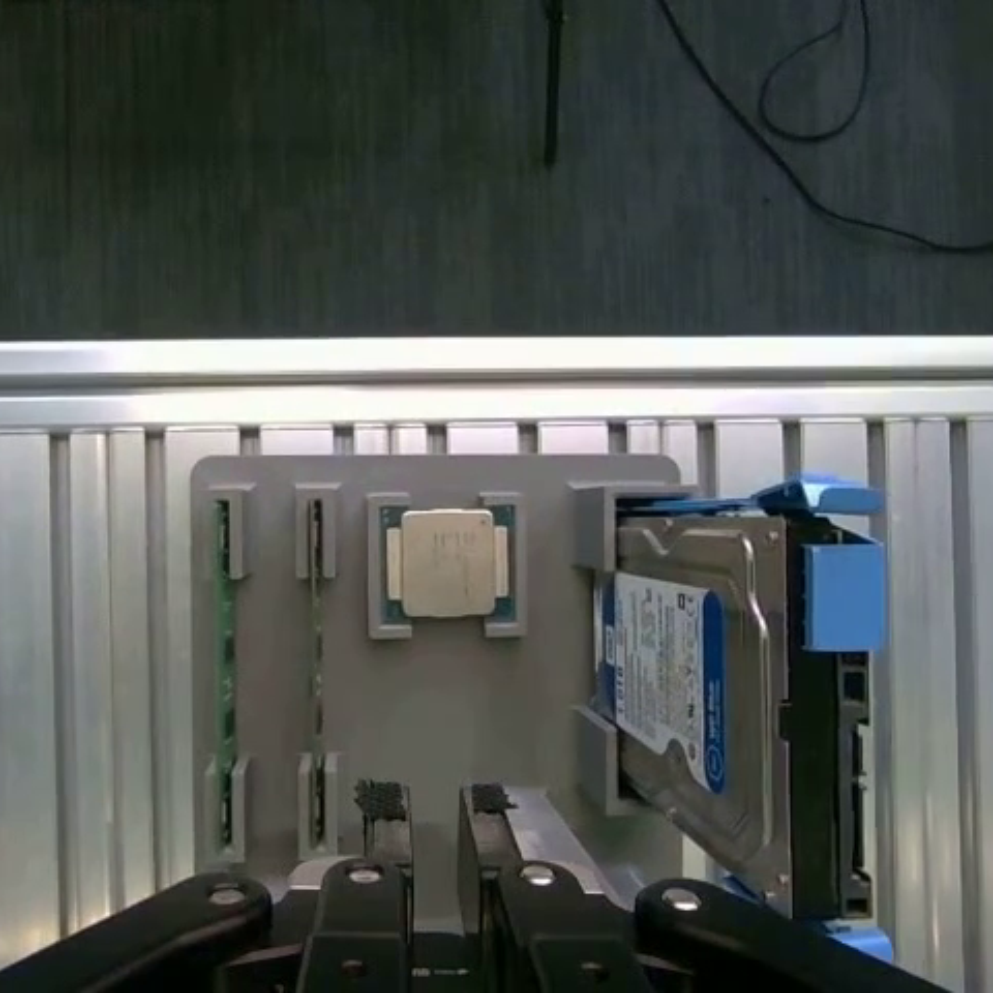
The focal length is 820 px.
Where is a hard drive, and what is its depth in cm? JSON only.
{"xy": [741, 712], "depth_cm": 21.9}
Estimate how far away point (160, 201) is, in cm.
116.9
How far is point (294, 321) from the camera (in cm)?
118.1
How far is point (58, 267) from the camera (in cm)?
115.5
